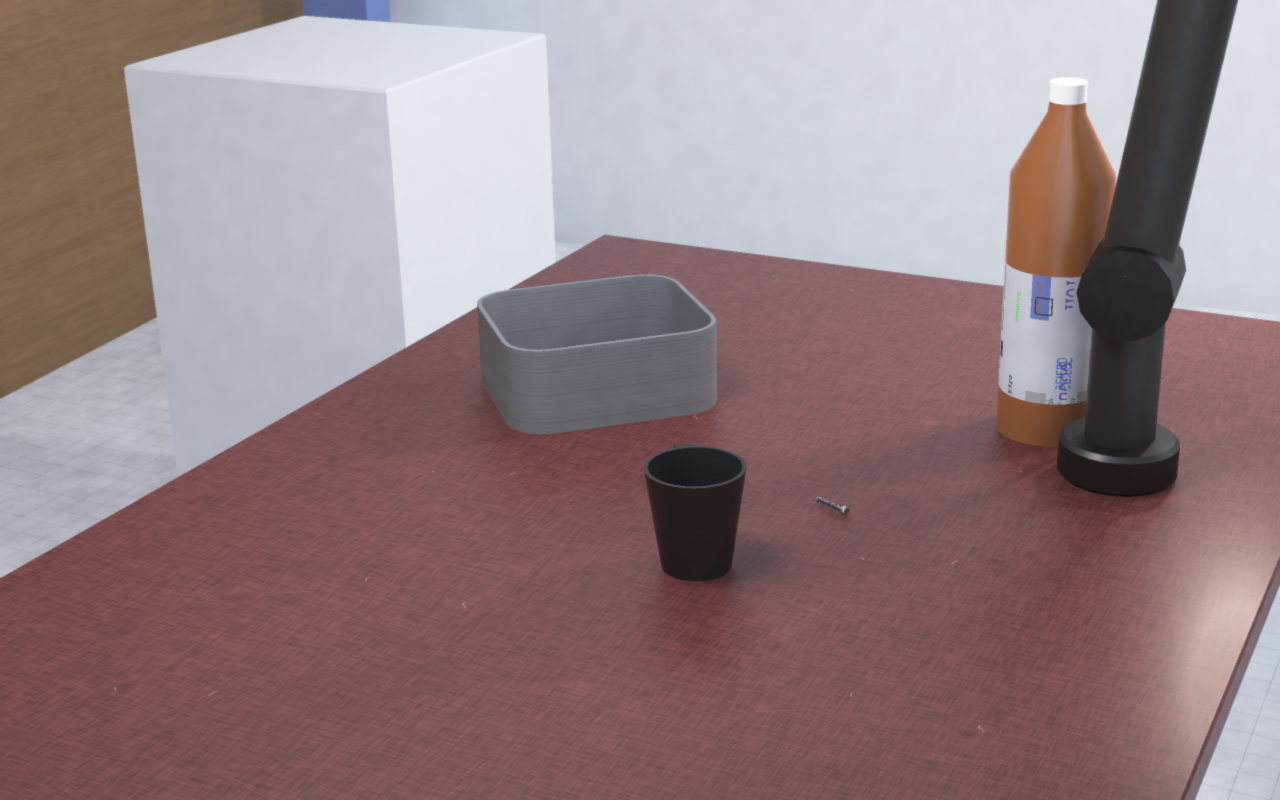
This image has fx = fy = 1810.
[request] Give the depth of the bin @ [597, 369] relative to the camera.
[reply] It's roughly 1.62 meters from the lens.
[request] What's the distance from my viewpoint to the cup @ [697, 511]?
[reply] 1.33 meters from the camera.
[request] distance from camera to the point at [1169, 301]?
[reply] Somewhere near 1.41 meters.
